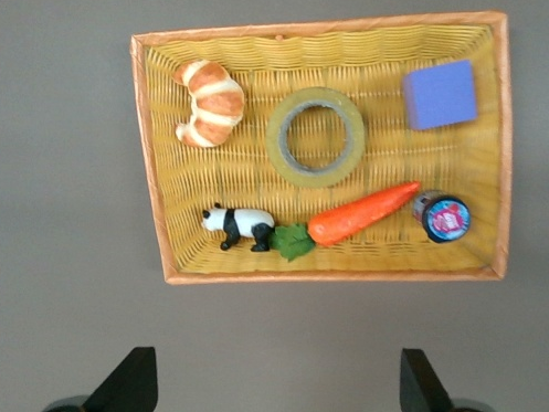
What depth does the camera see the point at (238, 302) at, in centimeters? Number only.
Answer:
57.4
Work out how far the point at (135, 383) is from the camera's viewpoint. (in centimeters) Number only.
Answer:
13.5
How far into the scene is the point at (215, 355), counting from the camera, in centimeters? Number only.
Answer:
59.2
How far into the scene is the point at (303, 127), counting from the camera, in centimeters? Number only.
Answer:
52.0
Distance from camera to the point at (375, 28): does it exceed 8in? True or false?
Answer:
true
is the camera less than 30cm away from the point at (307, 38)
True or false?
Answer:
false
